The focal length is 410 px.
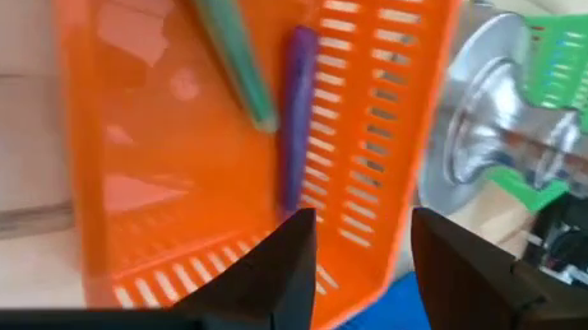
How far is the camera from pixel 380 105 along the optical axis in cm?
15.0

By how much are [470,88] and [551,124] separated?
4.4 cm

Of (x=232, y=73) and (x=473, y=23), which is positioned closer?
(x=232, y=73)

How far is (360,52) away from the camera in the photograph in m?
0.151

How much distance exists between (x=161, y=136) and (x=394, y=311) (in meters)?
0.256

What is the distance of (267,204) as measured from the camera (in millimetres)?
184

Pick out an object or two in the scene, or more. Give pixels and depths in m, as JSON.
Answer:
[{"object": "orange slotted plastic tray", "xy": [239, 105], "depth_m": 0.156}]

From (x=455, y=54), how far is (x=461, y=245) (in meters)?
0.139

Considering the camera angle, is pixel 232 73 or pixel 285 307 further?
pixel 232 73

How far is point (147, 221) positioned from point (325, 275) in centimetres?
7.3

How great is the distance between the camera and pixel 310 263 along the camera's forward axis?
0.089 meters

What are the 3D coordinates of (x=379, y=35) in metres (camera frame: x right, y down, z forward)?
(0.031, -0.047, 0.146)

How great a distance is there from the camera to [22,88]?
0.112m

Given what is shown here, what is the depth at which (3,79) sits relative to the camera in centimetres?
10.9

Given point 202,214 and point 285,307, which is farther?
point 202,214

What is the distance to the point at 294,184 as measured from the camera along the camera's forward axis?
0.181 m

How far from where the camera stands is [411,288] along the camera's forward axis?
334 mm

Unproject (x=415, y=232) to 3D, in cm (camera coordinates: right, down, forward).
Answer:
(3.0, 1.7, 10.1)
